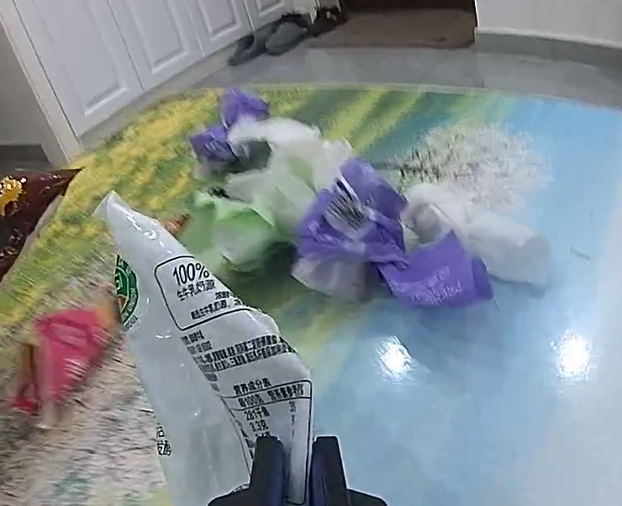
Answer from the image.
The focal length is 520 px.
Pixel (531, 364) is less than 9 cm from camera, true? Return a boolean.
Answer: False
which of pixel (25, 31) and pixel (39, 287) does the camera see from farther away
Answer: Pixel (25, 31).
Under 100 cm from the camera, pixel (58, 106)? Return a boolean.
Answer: False
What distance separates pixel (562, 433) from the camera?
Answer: Roughly 16.6 cm.
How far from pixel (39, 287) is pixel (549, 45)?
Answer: Roughly 184.0 cm.
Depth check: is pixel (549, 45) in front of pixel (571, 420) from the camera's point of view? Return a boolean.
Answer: False
